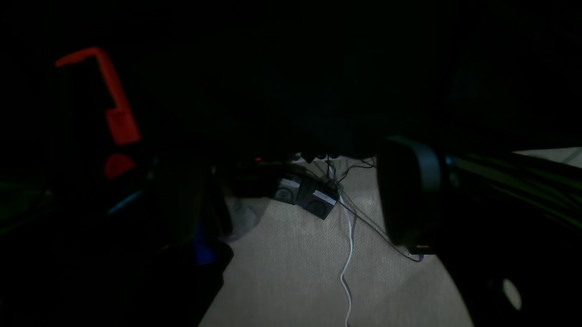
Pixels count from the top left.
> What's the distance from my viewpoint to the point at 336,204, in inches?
Its depth is about 36.4 in.
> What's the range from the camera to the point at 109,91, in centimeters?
Depth: 15.3 cm.
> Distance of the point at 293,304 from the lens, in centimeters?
Somewhere near 102.4 cm.
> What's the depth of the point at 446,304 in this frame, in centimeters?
About 93.8 cm from the camera.
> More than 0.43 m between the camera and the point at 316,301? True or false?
True.
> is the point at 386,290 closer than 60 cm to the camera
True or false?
False.
